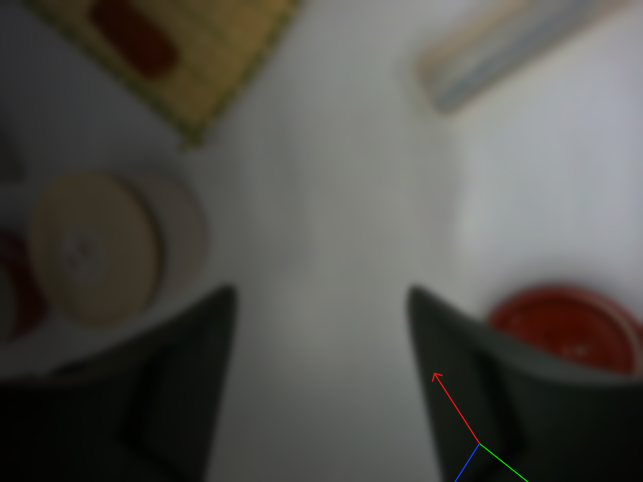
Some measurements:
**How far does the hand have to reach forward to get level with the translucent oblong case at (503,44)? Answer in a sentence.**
In the pointing direction, the distance still to close between the jaws and the translucent oblong case at (503,44) is 18.4 centimetres.

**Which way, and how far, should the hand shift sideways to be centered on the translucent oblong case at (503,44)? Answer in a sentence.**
Lining my fingers up with the translucent oblong case at (503,44) takes a sideways move of 11.9 centimetres to the right.

